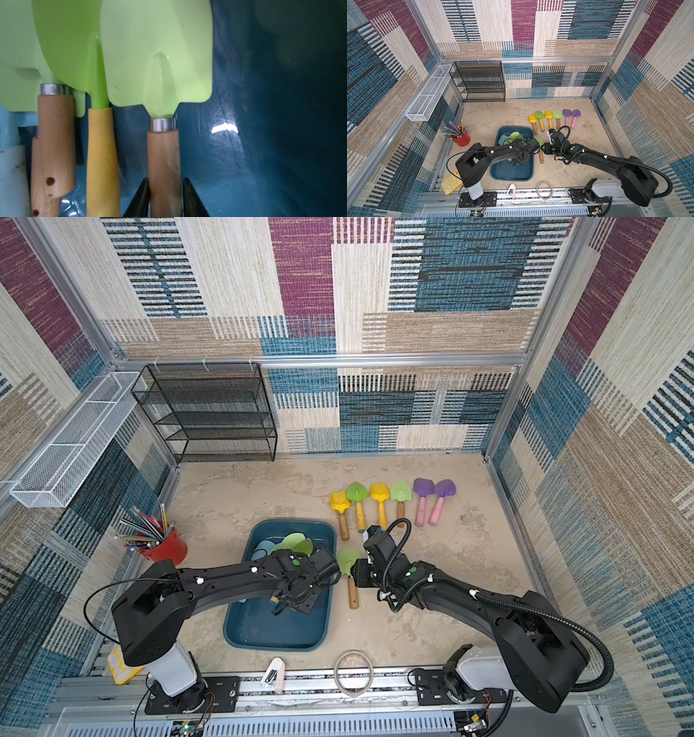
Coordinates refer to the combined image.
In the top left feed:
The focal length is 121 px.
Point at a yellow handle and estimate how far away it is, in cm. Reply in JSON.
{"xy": [101, 150], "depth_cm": 9.1}
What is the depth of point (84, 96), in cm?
10.5
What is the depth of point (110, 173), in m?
0.094
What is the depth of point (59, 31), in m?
0.082
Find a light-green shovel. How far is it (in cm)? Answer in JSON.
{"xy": [157, 62], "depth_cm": 8.0}
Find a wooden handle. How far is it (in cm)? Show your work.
Pixel: (54, 131)
Opposite edges: (55, 95), (59, 197)
Apparent span = √((59 − 55)² + (197 − 95)²) = 102 px
True span ≈ 8.0 cm
Distance from the camera = focal length × true span / apparent span = 121 × 8.0 / 102 = 9.5 cm
